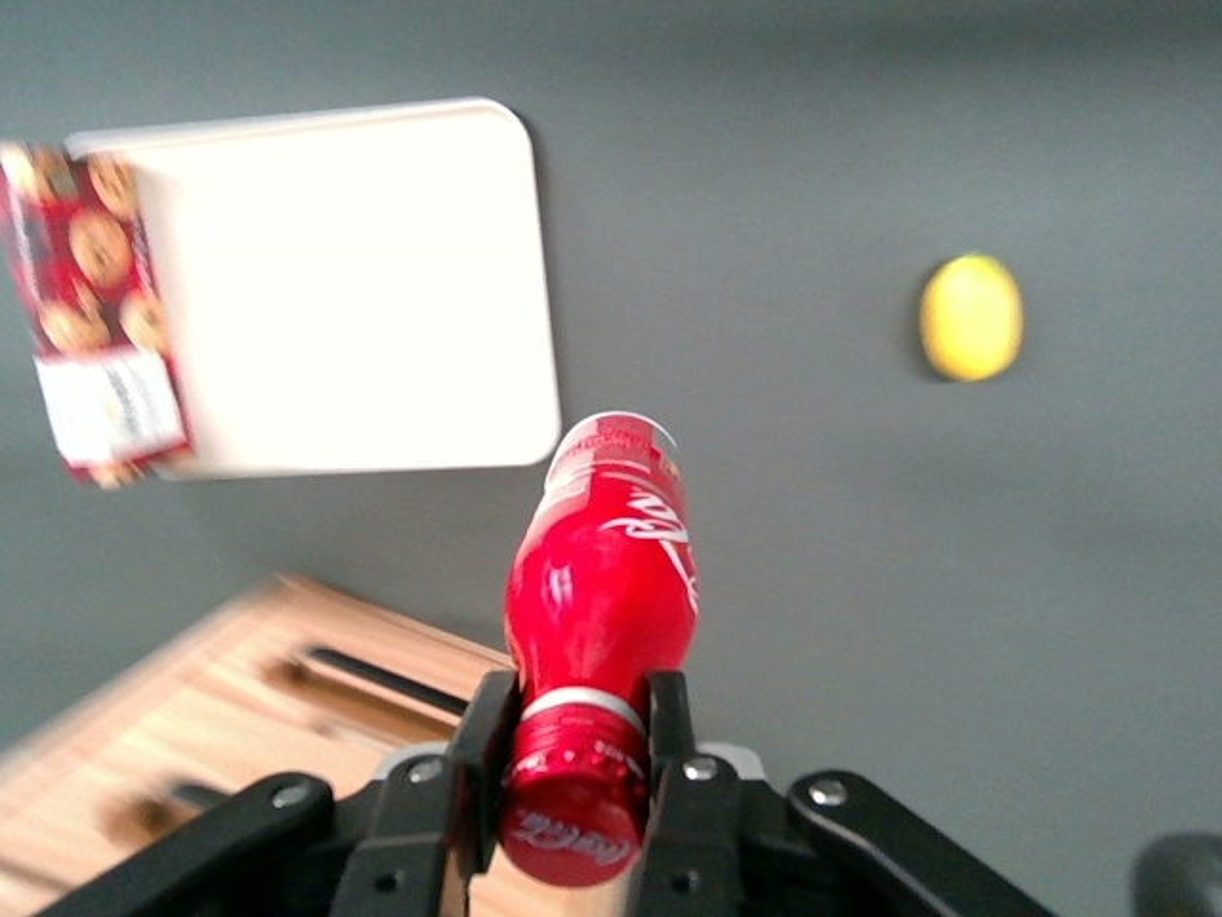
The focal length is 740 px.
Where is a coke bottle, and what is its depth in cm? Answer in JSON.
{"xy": [602, 574], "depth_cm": 15.8}
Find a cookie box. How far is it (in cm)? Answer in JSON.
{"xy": [86, 316], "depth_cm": 50.9}
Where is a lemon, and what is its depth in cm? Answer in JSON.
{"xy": [970, 318], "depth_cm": 48.6}
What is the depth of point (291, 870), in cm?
9.8
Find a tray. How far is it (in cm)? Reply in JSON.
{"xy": [344, 287], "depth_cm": 56.0}
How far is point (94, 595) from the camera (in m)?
0.664
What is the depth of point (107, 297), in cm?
52.7
